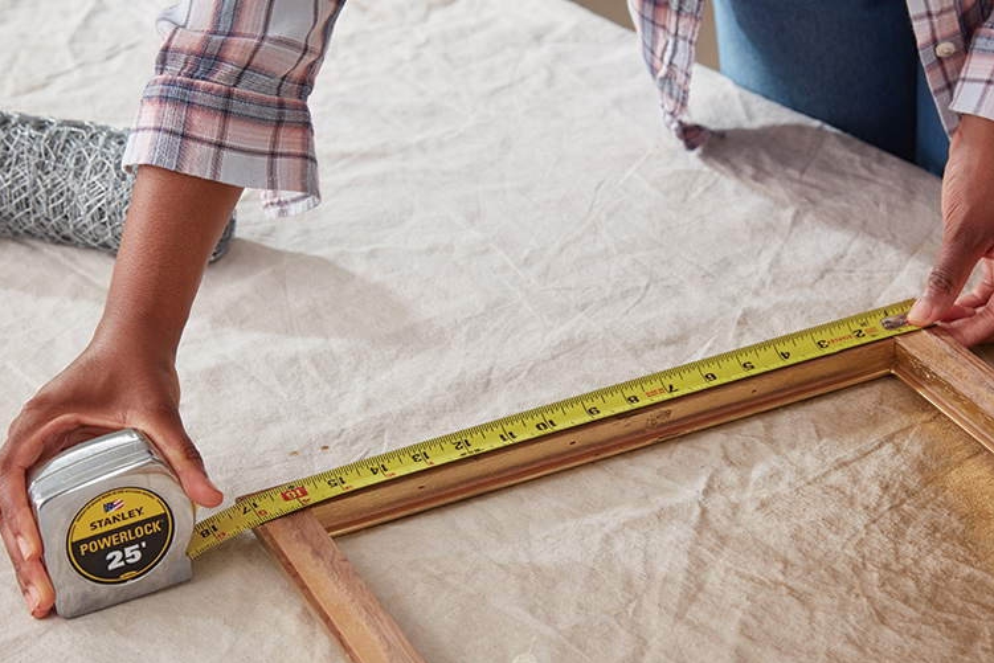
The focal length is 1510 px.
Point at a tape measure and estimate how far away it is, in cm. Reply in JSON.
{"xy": [552, 420], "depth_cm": 86.7}
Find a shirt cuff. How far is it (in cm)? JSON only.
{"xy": [228, 140], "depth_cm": 83.3}
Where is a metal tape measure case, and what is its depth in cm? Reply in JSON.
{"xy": [111, 522], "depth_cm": 74.4}
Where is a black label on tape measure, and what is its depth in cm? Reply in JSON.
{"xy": [119, 536], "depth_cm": 74.9}
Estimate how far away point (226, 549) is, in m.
0.807
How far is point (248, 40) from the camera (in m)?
0.836
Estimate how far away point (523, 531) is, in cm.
81.7
